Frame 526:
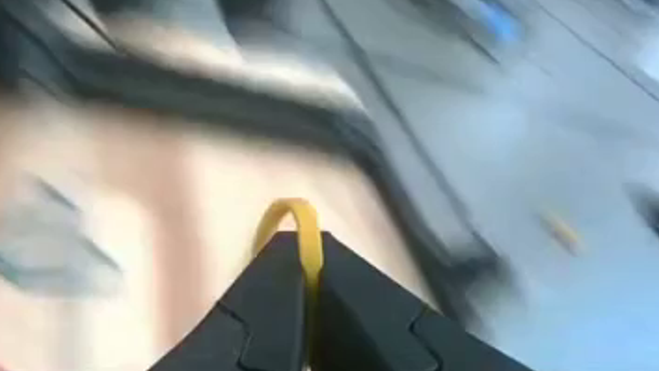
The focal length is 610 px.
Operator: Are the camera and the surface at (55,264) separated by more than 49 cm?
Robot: no
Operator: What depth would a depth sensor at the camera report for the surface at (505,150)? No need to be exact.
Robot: 302 cm
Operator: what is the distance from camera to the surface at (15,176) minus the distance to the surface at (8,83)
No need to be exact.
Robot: -6 cm
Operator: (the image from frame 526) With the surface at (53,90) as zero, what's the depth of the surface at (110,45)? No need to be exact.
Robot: 8 cm
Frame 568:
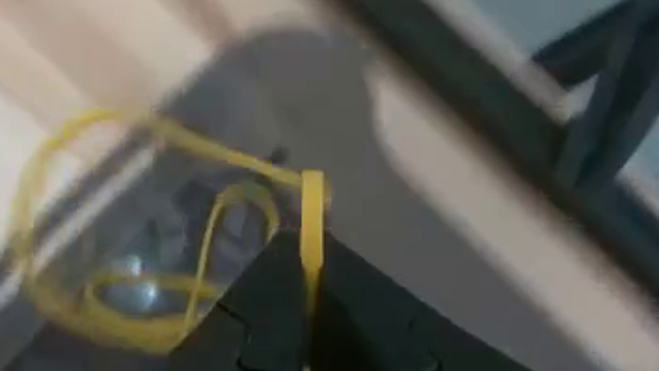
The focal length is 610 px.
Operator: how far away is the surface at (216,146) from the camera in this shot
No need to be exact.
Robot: 21 cm
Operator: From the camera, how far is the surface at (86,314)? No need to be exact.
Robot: 18 cm
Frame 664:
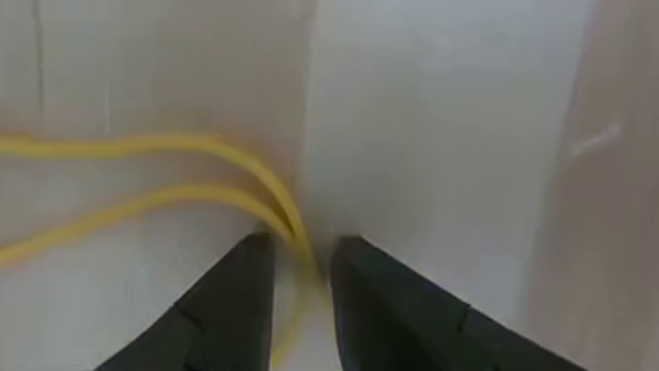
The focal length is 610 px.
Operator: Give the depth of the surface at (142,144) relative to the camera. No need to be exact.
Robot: 10 cm
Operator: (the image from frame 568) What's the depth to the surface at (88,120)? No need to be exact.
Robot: 20 cm
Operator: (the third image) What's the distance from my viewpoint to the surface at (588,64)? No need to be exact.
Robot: 11 cm
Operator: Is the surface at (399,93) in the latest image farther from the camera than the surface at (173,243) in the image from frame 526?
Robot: no
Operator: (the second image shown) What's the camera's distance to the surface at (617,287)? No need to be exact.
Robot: 26 cm
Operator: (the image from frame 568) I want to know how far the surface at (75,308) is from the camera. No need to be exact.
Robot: 18 cm
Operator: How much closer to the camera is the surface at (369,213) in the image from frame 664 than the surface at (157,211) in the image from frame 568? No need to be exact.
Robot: 9 cm
